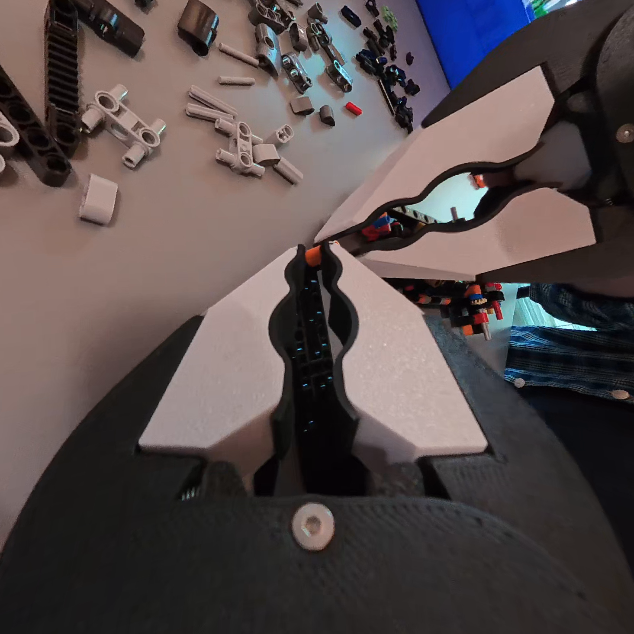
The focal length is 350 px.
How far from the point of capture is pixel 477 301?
0.289 m

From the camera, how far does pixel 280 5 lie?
0.192m

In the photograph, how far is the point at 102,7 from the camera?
4.58 inches

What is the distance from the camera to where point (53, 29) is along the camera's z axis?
0.103 m

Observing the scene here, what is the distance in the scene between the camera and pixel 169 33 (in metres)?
0.142

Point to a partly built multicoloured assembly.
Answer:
(466, 303)

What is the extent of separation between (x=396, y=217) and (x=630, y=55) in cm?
13.2

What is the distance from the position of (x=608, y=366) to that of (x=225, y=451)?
1.235 ft

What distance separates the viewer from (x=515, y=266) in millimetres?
130

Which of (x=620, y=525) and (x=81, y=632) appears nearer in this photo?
(x=81, y=632)

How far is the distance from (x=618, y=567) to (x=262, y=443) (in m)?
0.058

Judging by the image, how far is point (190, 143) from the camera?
0.143m

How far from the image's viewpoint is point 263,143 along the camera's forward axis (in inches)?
6.47

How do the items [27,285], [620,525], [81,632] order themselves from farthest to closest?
[620,525], [27,285], [81,632]

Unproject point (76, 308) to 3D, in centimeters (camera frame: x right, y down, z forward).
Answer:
(-7.3, -0.4, 10.6)

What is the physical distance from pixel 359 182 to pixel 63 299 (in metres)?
0.194

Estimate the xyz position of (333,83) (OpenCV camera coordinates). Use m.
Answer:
(0.011, -0.170, 0.236)

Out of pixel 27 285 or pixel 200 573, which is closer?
pixel 200 573

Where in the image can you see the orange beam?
(312, 255)
